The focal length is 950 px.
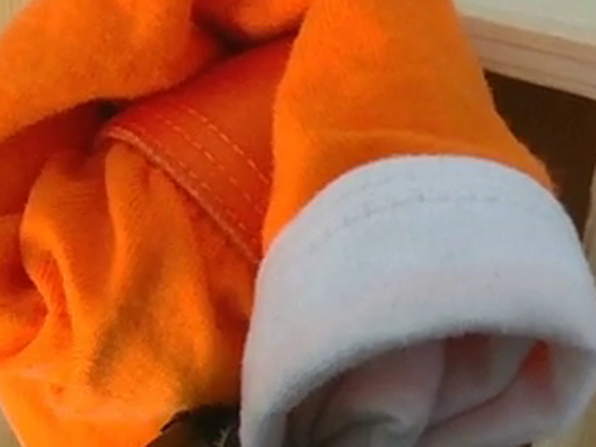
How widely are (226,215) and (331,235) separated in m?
0.019

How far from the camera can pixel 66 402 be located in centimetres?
11.8

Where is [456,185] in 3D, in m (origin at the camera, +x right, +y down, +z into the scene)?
(0.016, -0.004, 0.093)

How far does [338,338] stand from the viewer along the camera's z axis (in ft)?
0.287

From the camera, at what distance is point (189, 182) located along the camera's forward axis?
10.8 centimetres

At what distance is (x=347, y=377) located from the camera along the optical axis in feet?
0.305

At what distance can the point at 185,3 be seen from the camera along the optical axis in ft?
0.374

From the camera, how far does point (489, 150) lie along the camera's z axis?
0.320 feet

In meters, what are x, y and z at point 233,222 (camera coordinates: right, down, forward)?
(-0.007, 0.000, 0.108)

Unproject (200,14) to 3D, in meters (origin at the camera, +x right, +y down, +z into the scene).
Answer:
(-0.012, -0.026, 0.117)

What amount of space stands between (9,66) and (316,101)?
0.129 ft

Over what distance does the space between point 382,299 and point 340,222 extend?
10 millimetres

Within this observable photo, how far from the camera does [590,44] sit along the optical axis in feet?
0.386

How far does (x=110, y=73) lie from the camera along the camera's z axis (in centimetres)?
11.3

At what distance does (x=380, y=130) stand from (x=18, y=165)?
0.048m

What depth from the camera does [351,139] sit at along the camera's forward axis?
9.9 cm
